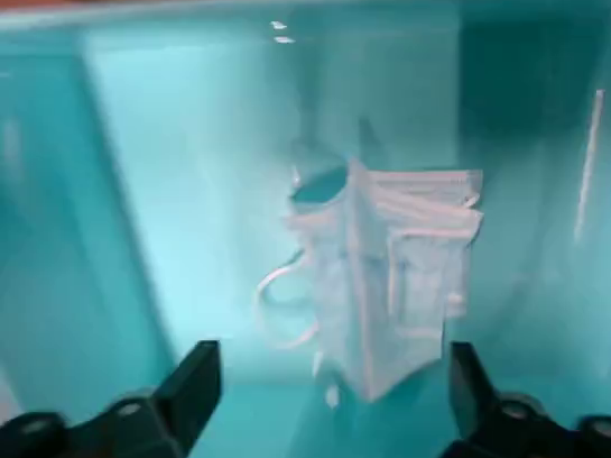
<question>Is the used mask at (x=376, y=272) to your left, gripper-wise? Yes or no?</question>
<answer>No</answer>
